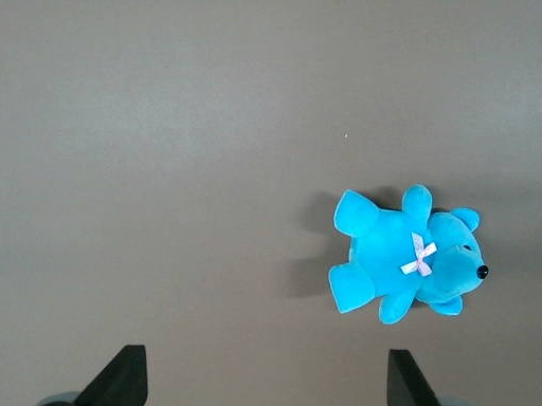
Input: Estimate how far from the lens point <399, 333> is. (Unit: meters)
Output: 0.558
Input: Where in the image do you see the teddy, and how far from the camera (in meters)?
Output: <407, 260>, 0.500 m
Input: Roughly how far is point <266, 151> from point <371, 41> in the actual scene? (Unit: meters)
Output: 0.188
